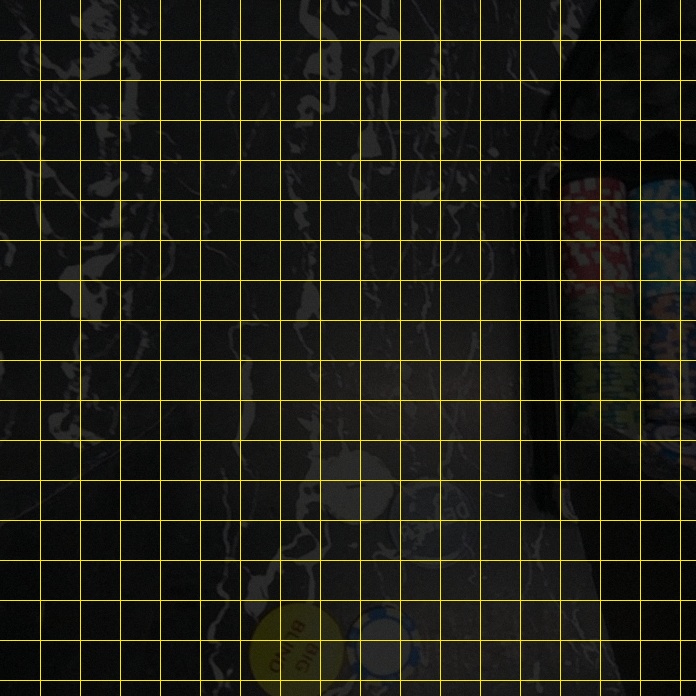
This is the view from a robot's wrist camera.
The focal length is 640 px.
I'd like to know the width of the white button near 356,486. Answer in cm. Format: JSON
{"estimate_cm": 4.3}
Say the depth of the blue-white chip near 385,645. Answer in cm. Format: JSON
{"estimate_cm": 33.8}
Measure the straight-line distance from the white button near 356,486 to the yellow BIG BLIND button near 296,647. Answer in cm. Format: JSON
{"estimate_cm": 8.9}
